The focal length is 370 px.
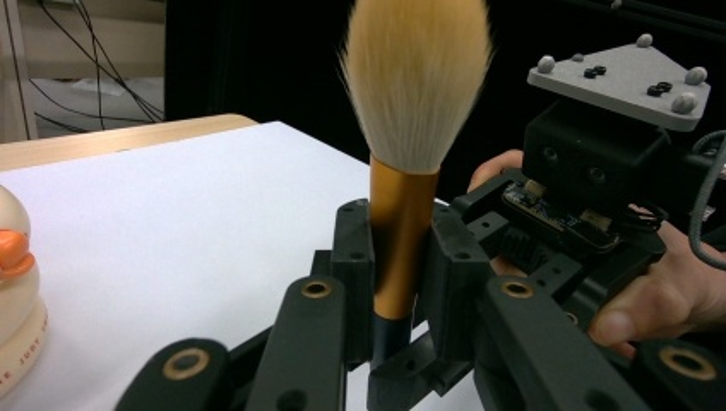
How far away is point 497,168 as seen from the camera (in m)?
0.204

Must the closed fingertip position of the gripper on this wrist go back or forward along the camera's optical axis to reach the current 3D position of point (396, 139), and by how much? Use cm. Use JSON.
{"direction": "back", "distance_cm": 3.7}

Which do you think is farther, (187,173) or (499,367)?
(187,173)

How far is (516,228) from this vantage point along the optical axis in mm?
165

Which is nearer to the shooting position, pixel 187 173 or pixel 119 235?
pixel 119 235

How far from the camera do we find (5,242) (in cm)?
15.7

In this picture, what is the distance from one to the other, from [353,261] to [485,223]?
0.349ft

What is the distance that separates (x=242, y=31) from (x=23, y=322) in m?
1.236

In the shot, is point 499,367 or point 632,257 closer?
point 499,367

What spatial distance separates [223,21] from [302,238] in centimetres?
111.7

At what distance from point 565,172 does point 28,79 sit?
1.735 metres

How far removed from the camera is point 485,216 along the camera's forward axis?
16.4 cm

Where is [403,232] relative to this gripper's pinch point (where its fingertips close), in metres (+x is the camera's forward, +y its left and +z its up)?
(-0.027, 0.000, 0.001)

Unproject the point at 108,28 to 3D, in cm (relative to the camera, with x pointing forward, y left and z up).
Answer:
(139.1, 96.1, 67.2)

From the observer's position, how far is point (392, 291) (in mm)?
95

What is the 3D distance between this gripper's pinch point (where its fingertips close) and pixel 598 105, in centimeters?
8.7

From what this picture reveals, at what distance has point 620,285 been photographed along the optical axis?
13.9cm

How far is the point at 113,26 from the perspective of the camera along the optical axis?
4.592ft

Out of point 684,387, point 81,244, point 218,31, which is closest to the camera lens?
point 684,387

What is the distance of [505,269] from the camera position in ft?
0.575

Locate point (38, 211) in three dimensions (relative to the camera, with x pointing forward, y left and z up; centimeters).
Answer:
(30.1, 26.5, -0.4)

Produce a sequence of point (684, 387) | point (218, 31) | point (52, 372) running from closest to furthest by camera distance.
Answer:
point (684, 387) < point (52, 372) < point (218, 31)

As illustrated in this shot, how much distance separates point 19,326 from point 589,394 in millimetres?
241

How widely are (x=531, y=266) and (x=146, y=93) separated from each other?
1.881m

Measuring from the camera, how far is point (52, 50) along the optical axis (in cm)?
130.3

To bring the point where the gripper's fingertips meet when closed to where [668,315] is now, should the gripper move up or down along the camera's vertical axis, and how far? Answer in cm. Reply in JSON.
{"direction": "down", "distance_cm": 3.5}

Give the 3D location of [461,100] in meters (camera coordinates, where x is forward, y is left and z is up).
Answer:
(0.072, -0.019, 0.020)
